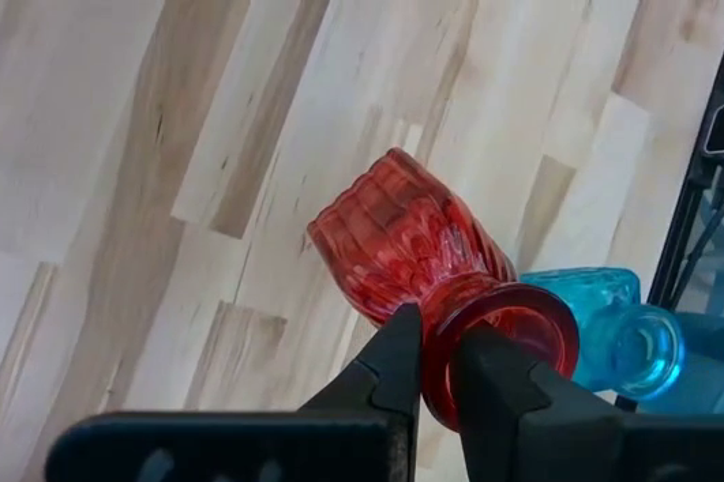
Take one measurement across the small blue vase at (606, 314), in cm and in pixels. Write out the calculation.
Real size ≈ 7.4 cm
Edges: (582, 268), (650, 397)
Size in pixels = √((650 − 582)² + (397 − 268)²) = 146 px
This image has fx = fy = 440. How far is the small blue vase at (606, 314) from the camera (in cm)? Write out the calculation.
Depth = focal length × real size ÷ size in pixels = 440 × 7.4 ÷ 146 = 22.3 cm
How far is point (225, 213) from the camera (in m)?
0.275
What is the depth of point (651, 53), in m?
0.356
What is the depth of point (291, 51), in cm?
28.2
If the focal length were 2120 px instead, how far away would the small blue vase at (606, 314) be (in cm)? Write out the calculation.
Depth = focal length × real size ÷ size in pixels = 2120 × 7.4 ÷ 146 = 107.5 cm
